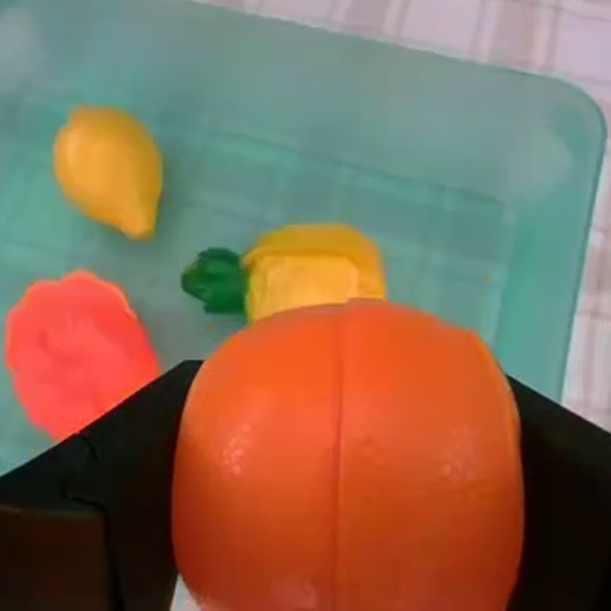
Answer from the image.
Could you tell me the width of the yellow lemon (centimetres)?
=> 4.6
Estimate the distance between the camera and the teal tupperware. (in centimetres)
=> 25.9
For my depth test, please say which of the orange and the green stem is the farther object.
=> green stem
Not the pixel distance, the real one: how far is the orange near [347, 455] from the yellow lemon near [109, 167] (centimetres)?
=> 18.9
